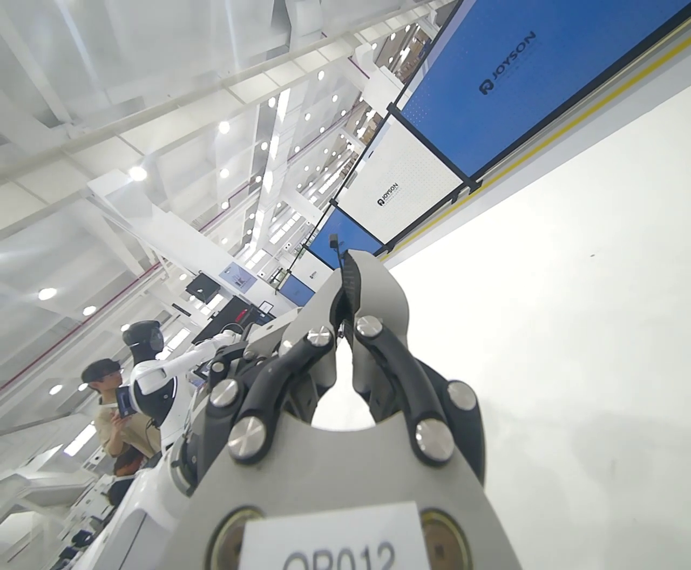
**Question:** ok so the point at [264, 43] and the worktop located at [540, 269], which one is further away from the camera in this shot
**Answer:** point at [264, 43]

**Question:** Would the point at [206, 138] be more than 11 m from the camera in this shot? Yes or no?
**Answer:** No.

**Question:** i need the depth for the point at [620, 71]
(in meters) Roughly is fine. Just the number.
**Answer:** 1.4

